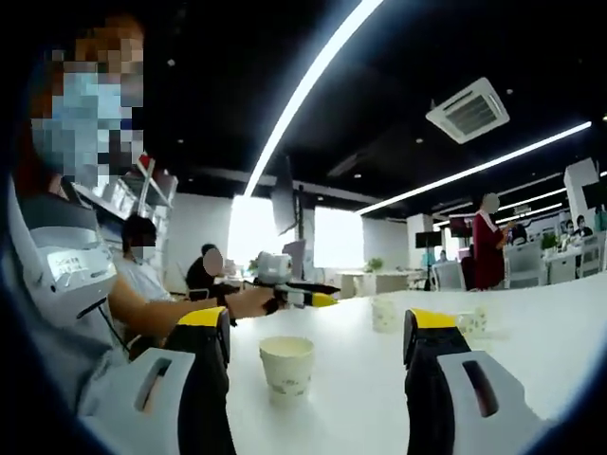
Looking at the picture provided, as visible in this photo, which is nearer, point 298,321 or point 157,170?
point 298,321

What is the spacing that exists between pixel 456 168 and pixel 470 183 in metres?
1.24

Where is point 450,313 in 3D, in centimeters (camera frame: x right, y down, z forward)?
(49.5, 33.2, 54.5)

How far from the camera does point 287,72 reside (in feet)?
5.90

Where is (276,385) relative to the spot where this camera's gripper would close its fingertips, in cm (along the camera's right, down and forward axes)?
(-5.8, 15.8, 6.6)

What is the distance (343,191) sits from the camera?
4.96m

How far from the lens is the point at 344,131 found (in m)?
2.89

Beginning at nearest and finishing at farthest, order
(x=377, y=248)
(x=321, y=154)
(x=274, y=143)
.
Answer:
(x=274, y=143) < (x=321, y=154) < (x=377, y=248)

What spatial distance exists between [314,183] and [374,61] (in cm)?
326.4

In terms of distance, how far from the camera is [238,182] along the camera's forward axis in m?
4.76

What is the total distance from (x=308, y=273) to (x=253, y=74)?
4.70m

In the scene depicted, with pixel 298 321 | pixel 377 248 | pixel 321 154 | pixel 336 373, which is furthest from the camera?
pixel 377 248

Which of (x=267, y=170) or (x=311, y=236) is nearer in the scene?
(x=267, y=170)

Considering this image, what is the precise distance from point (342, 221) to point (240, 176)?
136.13 inches

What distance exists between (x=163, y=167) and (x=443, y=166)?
590.5 cm

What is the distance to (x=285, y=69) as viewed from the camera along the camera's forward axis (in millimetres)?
1753

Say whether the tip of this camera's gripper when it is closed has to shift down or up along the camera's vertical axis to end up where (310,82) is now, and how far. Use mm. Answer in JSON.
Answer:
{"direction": "up", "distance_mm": 1379}

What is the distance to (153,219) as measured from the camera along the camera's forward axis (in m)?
2.07

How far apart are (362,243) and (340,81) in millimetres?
5144

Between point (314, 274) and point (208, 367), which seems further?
point (314, 274)

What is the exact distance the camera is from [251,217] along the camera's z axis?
5113 millimetres

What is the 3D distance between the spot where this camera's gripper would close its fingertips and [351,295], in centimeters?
535.0

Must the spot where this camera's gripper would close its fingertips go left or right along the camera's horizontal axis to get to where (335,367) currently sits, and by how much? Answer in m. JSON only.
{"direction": "right", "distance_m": 0.032}

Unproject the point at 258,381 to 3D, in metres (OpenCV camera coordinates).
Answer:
(-0.090, 0.267, 0.247)

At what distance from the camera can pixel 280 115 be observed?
2.53 metres

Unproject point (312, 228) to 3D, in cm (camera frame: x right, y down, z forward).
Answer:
(-0.4, 21.3, 577.5)

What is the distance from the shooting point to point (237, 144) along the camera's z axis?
10.390 ft
